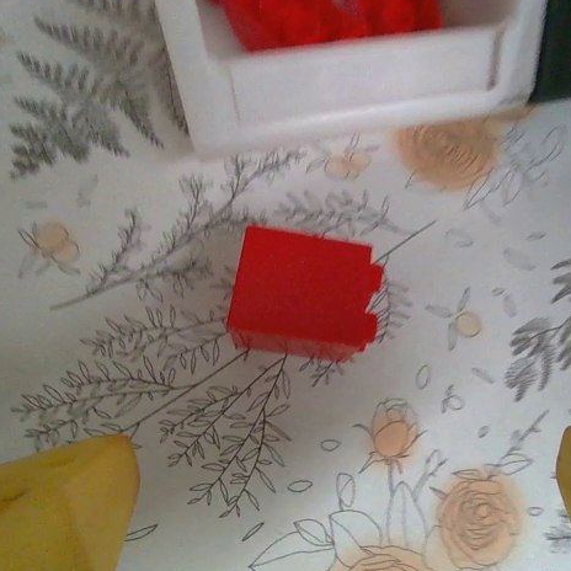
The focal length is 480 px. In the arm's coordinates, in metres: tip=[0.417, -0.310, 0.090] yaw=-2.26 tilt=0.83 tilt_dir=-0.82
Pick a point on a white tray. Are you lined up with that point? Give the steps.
White tray: at (358, 87)
Going straight down, the gripper lands at: (318, 459)
Offset right in the image ~ 0.009 m
Offset up in the image ~ 0.111 m
Image right, in the arm's axes = (cos(yaw), sin(yaw)) = (cos(-2.26), sin(-2.26)) = (-0.636, -0.772)
Image up, in the arm's axes = (-sin(yaw), cos(yaw)) = (0.772, -0.636)
Move = offset right * image right + offset up * image up = 0.009 * (-0.636, -0.772) + 0.111 * (0.772, -0.636) = (0.080, -0.078) m
New position = tip + move = (0.417, -0.310) + (0.080, -0.078) = (0.497, -0.388) m
Distance to move = sqrt(0.080**2 + (-0.078)**2) = 0.112 m
Lined up (within 0.02 m)? 0.112 >= 0.02, so no
